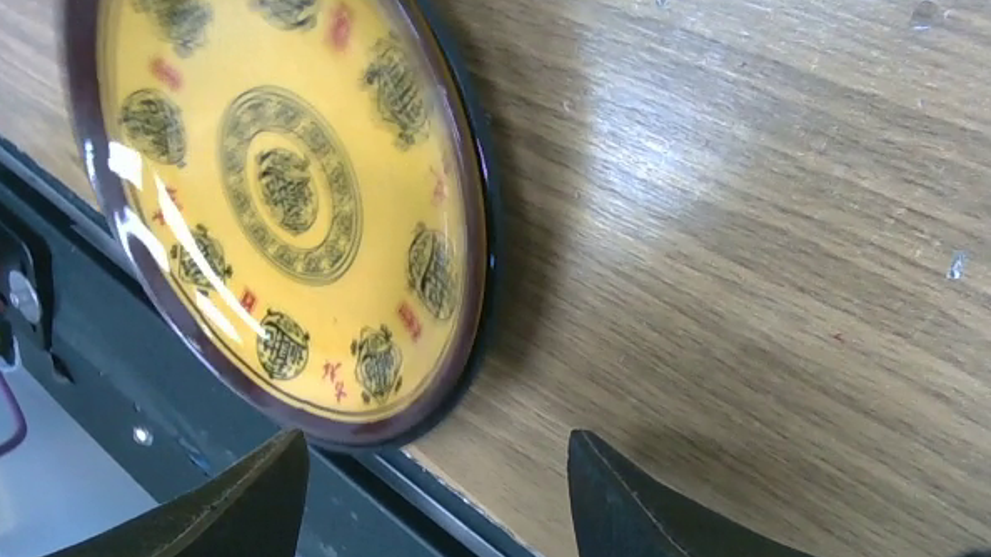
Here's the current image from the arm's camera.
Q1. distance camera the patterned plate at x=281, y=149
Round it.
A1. 18 centimeters

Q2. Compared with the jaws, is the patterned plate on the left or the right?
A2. left

